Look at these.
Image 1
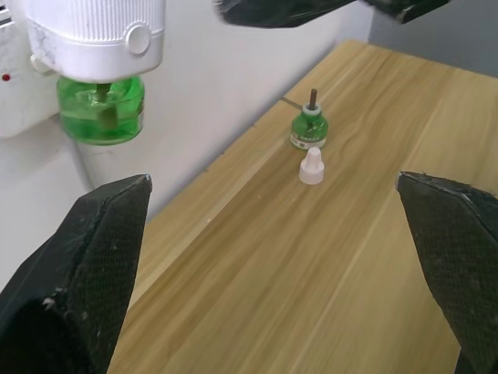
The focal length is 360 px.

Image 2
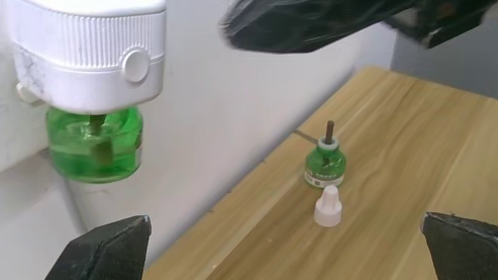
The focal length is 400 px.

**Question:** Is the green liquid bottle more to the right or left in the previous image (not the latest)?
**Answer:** left

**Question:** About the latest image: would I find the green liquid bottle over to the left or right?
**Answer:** left

